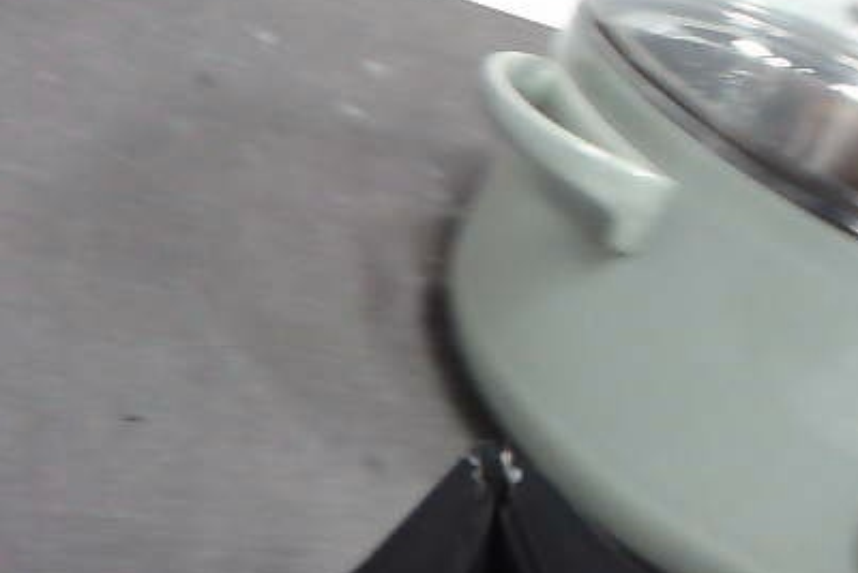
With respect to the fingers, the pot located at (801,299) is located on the right.
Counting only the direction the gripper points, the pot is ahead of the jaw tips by 11.2 cm.
